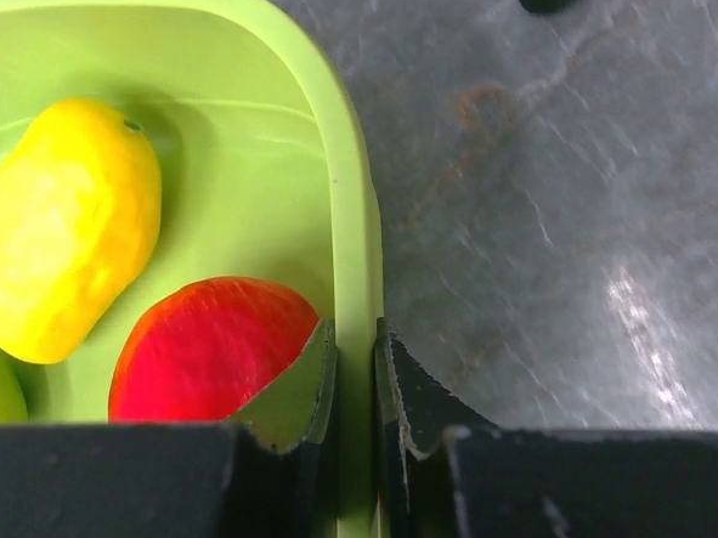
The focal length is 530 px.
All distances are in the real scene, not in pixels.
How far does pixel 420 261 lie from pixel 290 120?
72mm

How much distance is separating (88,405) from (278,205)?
0.425ft

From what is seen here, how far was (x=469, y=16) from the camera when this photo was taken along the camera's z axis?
0.185m

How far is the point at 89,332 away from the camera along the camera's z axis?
23.4 centimetres

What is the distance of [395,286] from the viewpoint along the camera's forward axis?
201mm

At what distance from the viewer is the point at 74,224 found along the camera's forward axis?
0.188 m

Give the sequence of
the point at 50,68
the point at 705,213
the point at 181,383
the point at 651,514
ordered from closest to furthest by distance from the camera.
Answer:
the point at 651,514 < the point at 181,383 < the point at 705,213 < the point at 50,68

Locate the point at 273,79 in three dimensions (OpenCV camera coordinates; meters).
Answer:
(-0.027, -0.061, 0.169)

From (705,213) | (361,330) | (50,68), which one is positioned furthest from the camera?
(50,68)

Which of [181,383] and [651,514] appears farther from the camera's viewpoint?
[181,383]

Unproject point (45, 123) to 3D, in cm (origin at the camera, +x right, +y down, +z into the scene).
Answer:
(-11.2, -5.2, 18.7)

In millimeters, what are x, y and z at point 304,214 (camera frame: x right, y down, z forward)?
(-21, -21, 202)

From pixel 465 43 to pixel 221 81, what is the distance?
0.088 meters

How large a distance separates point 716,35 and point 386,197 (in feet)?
0.382

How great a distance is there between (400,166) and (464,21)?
5.6cm

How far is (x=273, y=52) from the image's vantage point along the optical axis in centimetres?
13.5

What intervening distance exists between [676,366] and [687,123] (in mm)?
78

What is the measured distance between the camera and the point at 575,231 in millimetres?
177

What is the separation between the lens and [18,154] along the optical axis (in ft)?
0.622

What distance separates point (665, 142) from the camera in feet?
0.544

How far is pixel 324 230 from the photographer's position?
0.656ft

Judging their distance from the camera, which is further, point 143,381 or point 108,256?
point 108,256
